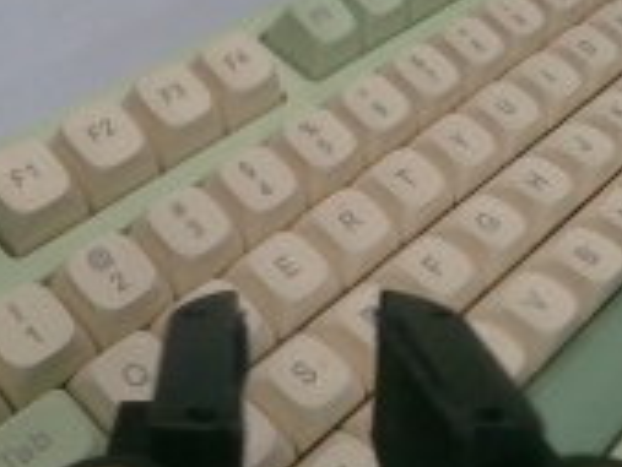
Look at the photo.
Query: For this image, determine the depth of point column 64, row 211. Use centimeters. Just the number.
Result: 15.4
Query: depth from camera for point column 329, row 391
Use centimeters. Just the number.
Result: 14.2
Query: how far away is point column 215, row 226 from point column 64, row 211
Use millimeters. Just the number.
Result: 30
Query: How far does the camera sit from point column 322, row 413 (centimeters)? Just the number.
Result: 13.9
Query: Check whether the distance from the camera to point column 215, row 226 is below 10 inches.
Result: Yep.
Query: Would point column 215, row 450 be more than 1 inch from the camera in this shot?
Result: Yep.
